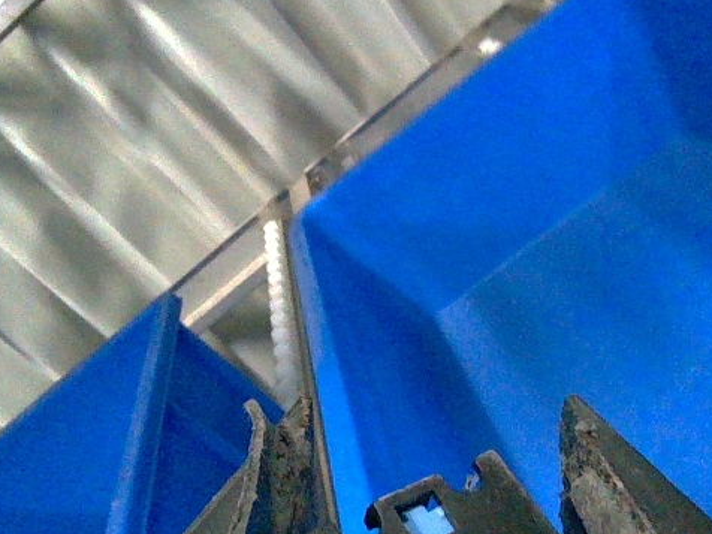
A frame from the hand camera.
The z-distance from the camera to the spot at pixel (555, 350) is 43 cm.
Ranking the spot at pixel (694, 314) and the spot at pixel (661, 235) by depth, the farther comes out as the spot at pixel (661, 235).
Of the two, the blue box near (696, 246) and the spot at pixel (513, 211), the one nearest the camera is the blue box near (696, 246).
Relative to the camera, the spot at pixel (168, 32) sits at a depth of 105 cm.
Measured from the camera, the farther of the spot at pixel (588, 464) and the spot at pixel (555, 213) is the spot at pixel (555, 213).
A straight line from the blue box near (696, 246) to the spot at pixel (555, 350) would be 13 cm long.
